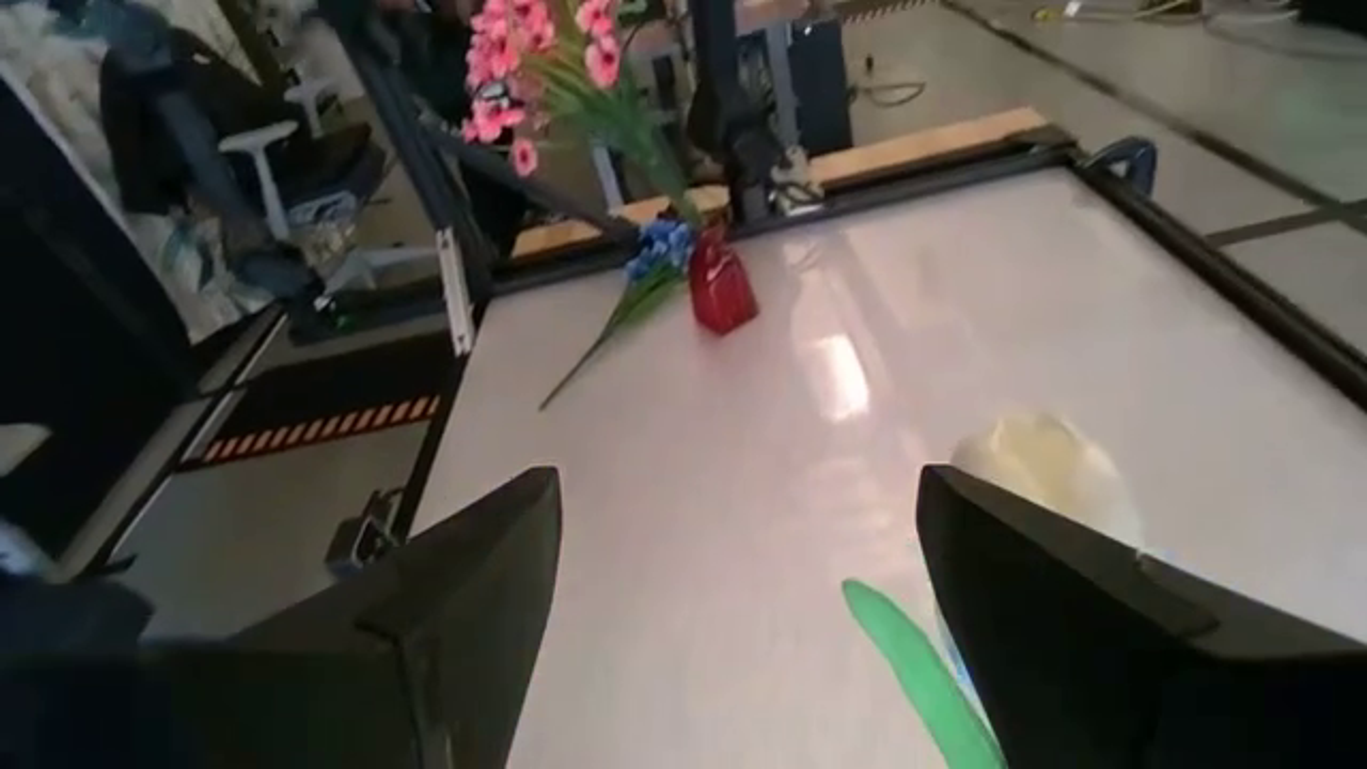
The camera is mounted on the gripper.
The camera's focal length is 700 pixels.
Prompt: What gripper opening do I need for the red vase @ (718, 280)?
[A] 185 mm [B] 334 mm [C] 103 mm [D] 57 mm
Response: [D]

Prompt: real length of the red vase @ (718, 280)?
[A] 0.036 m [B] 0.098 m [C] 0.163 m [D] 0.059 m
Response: [B]

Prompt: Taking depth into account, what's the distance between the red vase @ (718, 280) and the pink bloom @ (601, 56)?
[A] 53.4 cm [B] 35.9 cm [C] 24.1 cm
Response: [C]

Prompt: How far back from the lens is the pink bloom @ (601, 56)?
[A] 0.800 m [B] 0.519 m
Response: [B]

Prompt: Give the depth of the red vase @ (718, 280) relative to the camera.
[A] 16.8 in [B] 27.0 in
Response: [B]

